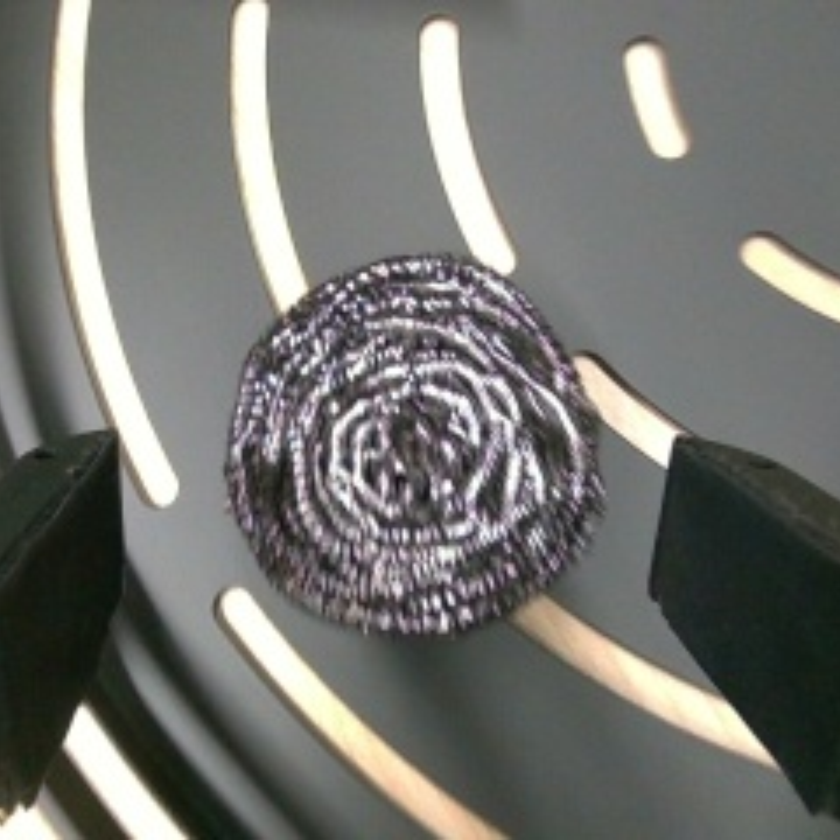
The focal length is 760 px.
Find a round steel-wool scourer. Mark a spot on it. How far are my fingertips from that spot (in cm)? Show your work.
Where the fingertips would meet: pixel (373, 478), depth ≈ 11.2 cm
Round steel-wool scourer: pixel (414, 484), depth ≈ 10.8 cm
Forward = object depth − fingertip depth = 10.8 − 11.2 = -0.4 cm
Right of the fingertips ≈ 0.6 cm
Down from the fingertips ≈ 0.1 cm
Distance = √(forward² + right² + down²) = √((-0.4)² + 0.6² + 0.1²) = 0.7 cm
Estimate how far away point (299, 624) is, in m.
0.146
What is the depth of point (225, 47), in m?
0.160
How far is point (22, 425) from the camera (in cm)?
15.4
